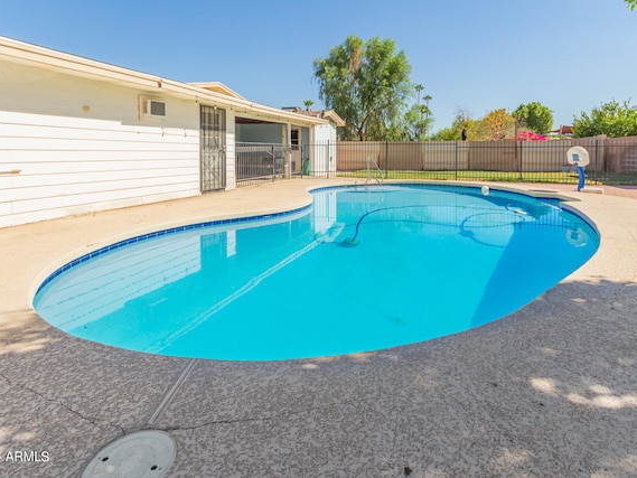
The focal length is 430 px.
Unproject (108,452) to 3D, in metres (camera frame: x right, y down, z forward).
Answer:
(-0.79, 0.81, 1.64)

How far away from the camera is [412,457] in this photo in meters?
1.58

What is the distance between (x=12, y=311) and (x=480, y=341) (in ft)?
10.7

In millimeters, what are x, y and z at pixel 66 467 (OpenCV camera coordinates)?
(-902, 818, 1565)

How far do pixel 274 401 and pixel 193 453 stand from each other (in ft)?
1.45

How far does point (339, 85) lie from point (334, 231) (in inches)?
874

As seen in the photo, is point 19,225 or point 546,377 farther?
point 19,225

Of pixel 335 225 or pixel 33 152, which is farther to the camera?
pixel 335 225

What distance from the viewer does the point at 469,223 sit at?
9256mm

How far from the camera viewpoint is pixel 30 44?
6253mm

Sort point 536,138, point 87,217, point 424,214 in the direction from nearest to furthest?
point 87,217, point 424,214, point 536,138

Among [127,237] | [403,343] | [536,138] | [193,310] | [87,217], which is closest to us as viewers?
[403,343]

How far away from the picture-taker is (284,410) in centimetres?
189

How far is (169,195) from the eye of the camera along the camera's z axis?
10444 mm

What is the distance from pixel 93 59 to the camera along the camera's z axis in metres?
7.37

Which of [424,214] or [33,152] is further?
[424,214]

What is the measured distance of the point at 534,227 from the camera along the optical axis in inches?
341

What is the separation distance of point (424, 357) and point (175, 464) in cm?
138

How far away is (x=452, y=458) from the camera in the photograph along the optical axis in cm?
156

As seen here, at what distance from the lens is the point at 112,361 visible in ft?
7.97

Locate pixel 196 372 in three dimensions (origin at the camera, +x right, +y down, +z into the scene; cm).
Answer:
(-64, 70, 227)

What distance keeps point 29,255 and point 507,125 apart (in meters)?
32.1

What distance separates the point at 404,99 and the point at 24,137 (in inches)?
986
